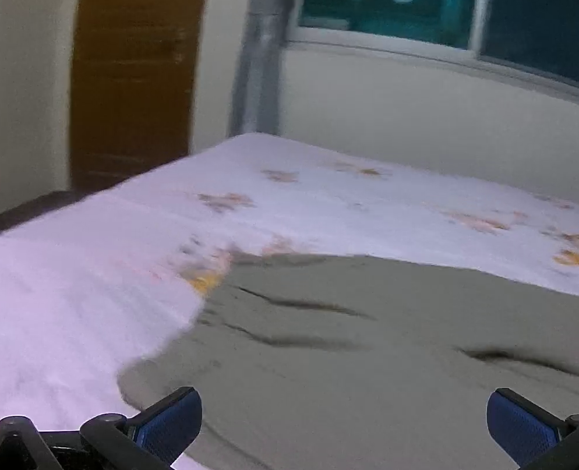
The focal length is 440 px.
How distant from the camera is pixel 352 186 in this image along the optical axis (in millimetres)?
1026

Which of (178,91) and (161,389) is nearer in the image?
(161,389)

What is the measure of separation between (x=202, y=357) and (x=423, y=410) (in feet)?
0.630

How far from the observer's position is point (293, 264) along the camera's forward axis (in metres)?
0.554

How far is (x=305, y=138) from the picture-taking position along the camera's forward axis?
1905 mm

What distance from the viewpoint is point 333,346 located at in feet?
1.295

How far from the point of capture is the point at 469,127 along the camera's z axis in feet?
5.620

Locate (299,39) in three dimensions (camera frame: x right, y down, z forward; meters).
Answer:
(0.021, -0.884, 1.833)

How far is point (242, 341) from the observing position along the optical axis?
1.294 ft

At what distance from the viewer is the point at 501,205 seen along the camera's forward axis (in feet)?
3.315

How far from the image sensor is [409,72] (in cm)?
172.9

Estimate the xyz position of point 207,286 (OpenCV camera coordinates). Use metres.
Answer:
(-0.098, 0.059, 0.507)

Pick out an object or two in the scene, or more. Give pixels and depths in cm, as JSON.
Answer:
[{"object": "bed", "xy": [26, 304], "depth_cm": 41.8}]

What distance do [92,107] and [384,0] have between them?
1.551 meters

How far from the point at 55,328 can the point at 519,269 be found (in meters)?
0.647

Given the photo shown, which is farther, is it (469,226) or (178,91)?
(178,91)

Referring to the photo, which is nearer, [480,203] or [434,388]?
[434,388]

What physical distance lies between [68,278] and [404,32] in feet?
5.688
